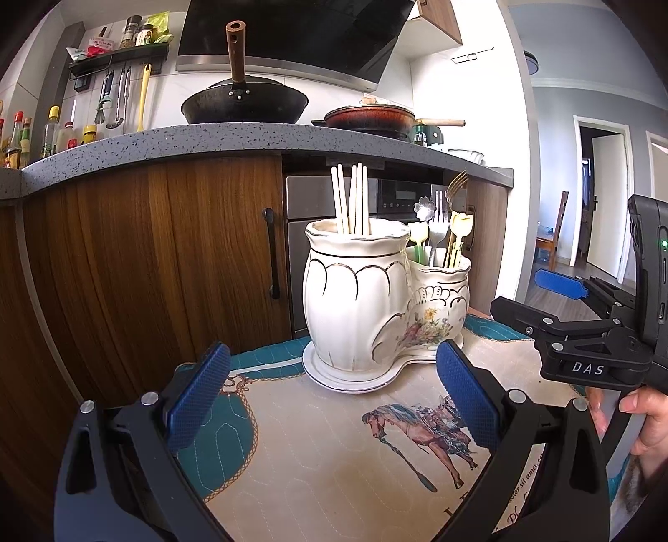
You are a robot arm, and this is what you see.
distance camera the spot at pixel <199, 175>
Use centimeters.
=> 32.0 cm
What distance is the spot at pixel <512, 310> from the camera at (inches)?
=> 5.5 in
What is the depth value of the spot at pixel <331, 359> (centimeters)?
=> 21.1 cm
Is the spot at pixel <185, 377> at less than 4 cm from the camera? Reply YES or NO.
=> NO
